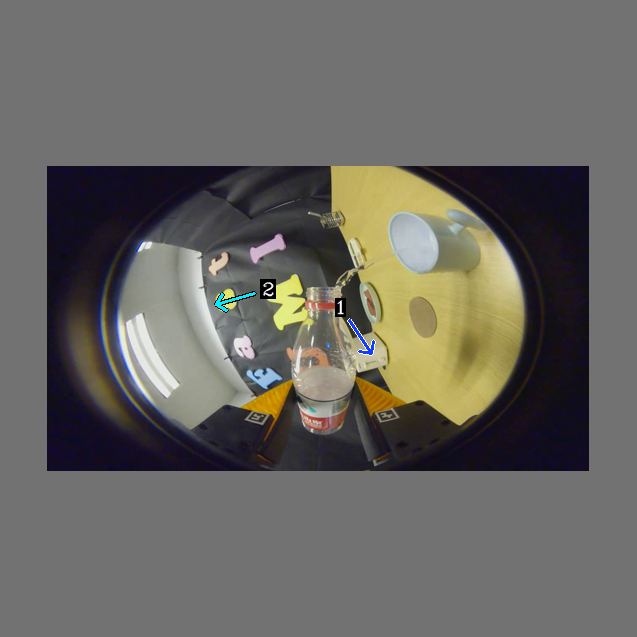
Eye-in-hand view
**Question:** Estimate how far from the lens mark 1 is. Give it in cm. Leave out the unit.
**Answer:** 55.2

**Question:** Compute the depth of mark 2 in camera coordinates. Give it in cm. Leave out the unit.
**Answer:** 101.2

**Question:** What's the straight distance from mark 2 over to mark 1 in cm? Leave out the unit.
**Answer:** 132.7

